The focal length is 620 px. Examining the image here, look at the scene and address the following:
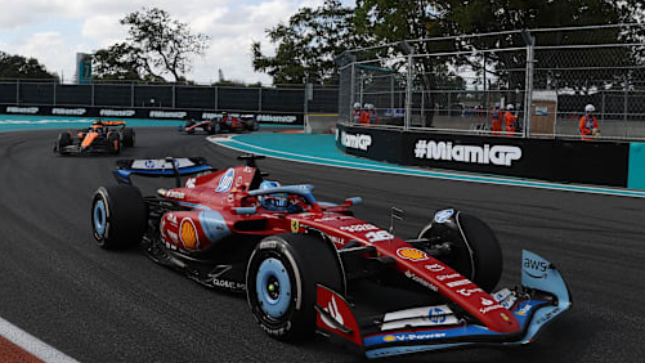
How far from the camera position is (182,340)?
349 cm

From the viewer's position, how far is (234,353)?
3.34 m

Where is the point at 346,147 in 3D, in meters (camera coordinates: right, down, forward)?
(0.65, -0.91, 16.61)

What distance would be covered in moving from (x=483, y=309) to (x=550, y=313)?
0.49m

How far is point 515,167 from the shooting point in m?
11.6

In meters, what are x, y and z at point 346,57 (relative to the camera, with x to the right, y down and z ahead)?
(0.67, -3.39, 16.94)

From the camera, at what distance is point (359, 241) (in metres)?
3.66

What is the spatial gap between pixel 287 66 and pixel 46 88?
716 inches

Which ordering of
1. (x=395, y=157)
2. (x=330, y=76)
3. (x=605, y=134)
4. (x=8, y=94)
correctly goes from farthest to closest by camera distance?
1. (x=330, y=76)
2. (x=8, y=94)
3. (x=395, y=157)
4. (x=605, y=134)

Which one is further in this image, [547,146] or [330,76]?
[330,76]

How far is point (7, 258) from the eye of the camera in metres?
5.14

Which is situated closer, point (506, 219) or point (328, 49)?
point (506, 219)

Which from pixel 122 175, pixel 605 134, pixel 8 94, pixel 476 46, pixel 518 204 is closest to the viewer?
pixel 122 175

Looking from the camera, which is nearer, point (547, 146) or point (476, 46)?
point (547, 146)

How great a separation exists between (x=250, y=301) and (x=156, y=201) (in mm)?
2201

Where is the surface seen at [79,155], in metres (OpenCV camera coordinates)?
(-5.68, -0.62, 14.47)

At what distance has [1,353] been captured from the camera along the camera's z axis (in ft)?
10.6

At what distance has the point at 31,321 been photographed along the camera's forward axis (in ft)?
12.2

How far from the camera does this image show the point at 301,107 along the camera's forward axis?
35.7m

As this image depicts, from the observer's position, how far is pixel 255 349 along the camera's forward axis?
3.40 metres

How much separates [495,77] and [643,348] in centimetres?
897

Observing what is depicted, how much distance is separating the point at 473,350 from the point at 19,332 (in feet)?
8.25

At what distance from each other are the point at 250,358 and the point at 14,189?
6932mm
